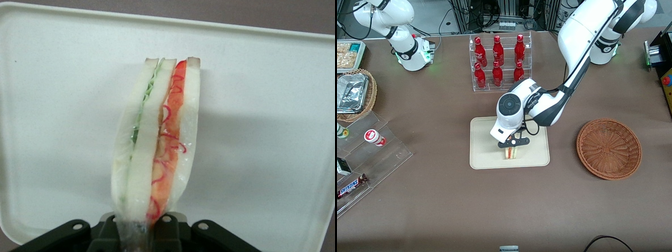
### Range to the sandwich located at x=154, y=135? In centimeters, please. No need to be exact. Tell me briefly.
Maybe 13 centimetres.

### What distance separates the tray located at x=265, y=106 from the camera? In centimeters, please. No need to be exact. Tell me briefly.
23 centimetres or so.

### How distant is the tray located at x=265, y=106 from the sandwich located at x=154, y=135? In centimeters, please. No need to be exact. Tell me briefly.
Roughly 15 centimetres.

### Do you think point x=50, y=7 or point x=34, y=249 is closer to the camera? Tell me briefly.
Point x=34, y=249.

